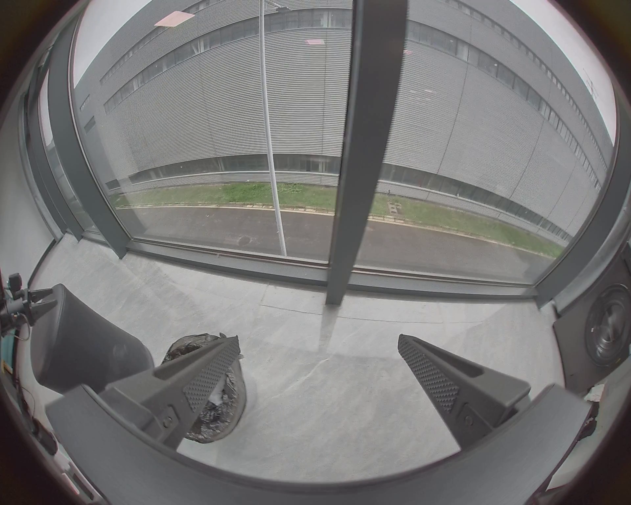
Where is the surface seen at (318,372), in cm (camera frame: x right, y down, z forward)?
(1.1, 40.1, 50.5)

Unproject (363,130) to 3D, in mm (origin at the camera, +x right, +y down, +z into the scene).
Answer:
(77, -196, 232)

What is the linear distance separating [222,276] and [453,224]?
3.297 ft

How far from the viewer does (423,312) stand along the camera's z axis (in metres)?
0.640

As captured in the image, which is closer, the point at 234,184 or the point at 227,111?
the point at 227,111

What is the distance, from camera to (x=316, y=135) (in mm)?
389

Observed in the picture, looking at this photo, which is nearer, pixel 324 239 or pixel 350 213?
pixel 350 213

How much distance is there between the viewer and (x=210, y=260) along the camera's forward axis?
75.7 cm

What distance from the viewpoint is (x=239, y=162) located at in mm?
464

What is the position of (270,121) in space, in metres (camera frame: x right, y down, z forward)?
(-0.117, -0.344, 0.372)

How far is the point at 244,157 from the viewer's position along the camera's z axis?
0.450 metres

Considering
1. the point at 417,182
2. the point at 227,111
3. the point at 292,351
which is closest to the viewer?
the point at 227,111

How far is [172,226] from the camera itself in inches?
28.40

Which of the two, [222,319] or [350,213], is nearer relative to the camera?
[350,213]

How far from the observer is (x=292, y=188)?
1.700 ft

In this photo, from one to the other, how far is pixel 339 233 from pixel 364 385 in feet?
1.656

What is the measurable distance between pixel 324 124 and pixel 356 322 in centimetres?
66.0

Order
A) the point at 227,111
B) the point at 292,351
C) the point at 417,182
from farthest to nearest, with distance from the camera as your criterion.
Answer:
the point at 292,351
the point at 417,182
the point at 227,111

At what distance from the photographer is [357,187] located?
1.022 feet

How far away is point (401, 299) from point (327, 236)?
1.397 feet

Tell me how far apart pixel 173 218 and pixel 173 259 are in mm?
258

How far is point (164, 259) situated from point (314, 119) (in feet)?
3.482

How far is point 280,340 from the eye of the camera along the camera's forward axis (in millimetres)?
578
